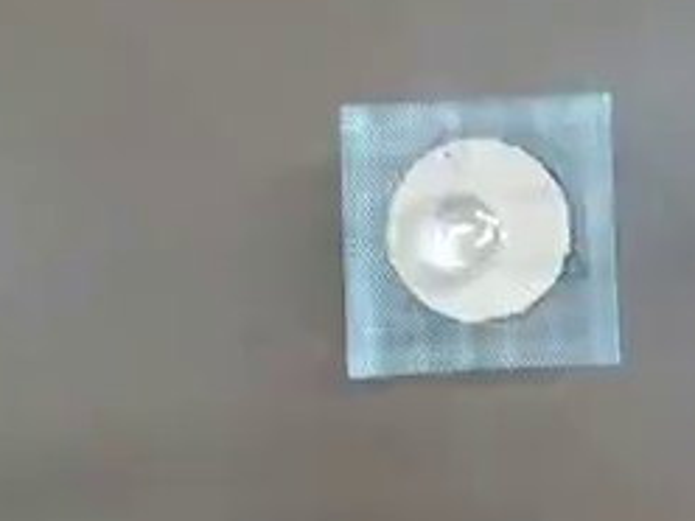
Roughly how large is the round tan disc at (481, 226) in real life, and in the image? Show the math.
Real size ≈ 8.3 cm
Edges: (414, 294), (543, 165)
Size in pixels = √((543 − 414)² + (294 − 165)²) = 182 px
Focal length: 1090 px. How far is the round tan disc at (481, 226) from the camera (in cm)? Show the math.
Depth = focal length × real size / size in pixels = 1090 × 8.3 / 182 = 49.7 cm
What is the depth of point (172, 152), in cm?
63.0
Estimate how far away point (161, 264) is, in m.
0.63
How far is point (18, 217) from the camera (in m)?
0.64
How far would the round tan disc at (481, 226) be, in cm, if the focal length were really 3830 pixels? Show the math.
Depth = focal length × real size / size in pixels = 3830 × 8.3 / 182 = 174.7 cm
